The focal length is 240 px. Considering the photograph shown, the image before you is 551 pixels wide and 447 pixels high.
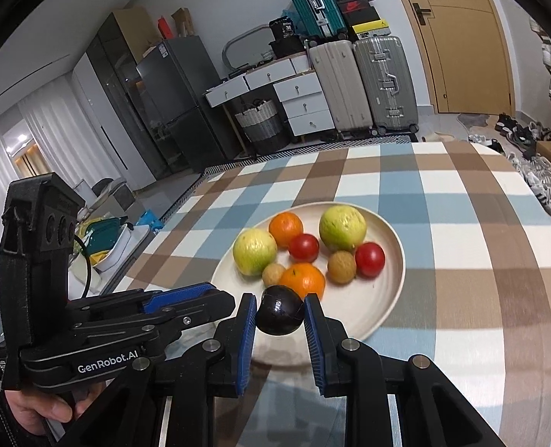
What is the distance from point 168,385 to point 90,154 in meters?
3.91

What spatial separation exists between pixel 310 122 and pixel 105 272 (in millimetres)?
1653

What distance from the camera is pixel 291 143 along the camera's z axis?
1.97 metres

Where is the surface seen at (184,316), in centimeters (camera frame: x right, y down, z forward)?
(-5.6, 5.6, 12.8)

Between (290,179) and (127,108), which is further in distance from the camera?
(127,108)

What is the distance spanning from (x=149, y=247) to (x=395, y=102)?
1.63 metres

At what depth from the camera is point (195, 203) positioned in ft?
1.71

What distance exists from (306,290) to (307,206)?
5.04 inches

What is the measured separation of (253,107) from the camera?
6.114ft

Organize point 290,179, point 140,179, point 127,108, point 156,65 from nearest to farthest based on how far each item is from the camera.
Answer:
point 290,179
point 156,65
point 127,108
point 140,179

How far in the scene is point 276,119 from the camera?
185.2 centimetres

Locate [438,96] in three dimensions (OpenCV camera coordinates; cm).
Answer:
(139.8, -115.4, 146.8)

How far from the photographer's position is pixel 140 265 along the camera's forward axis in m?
0.40

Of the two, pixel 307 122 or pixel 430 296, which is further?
pixel 307 122

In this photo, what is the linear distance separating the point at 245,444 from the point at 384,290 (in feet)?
0.58

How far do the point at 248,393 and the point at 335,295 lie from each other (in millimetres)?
117

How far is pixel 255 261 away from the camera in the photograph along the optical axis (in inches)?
9.25

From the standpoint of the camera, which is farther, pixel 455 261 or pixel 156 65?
pixel 156 65

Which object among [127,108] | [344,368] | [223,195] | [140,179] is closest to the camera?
[344,368]

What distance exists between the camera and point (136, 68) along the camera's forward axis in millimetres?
1698

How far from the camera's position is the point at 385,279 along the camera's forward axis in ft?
0.63

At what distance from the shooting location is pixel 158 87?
181.3 cm

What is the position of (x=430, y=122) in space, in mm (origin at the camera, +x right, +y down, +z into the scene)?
(1226, -847, 1473)
